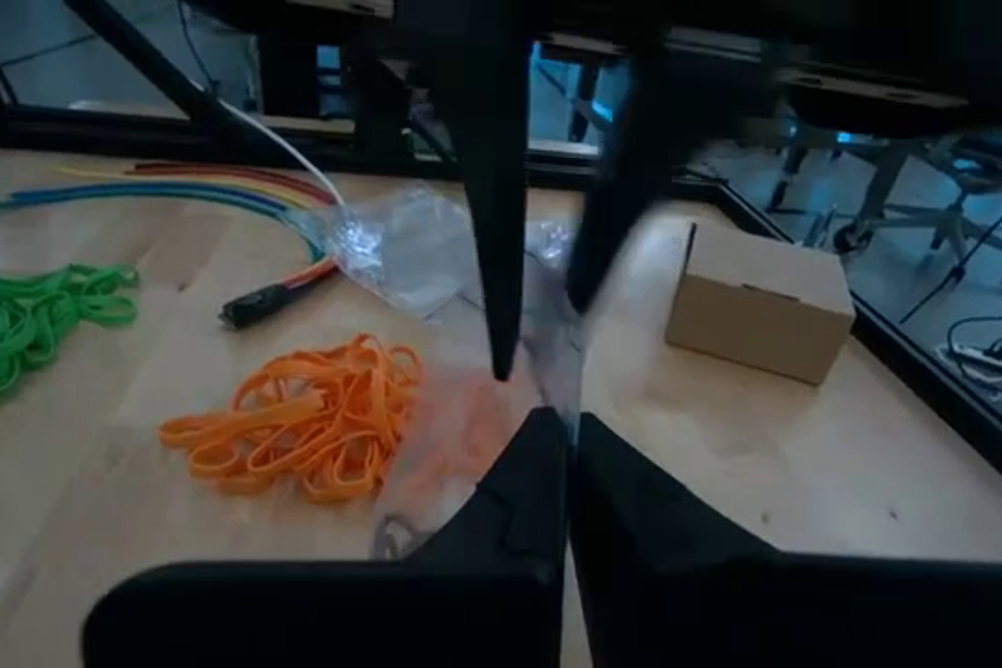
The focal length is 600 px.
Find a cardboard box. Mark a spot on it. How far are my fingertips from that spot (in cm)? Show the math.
Where the fingertips would meet: pixel (556, 438), depth ≈ 10.9 cm
Cardboard box: pixel (763, 314), depth ≈ 37.3 cm
Ahead = object depth - fingertip depth = 37.3 - 10.9 = 26.4 cm
Right of the fingertips ≈ 15.4 cm
Down from the fingertips ≈ -3.2 cm
Distance = √(ahead² + right² + down²) = √(26.4² + 15.4² + (-3.2)²) = 30.7 cm
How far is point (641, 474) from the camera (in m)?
0.077
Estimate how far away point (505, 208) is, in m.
0.132
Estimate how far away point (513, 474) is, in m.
0.078
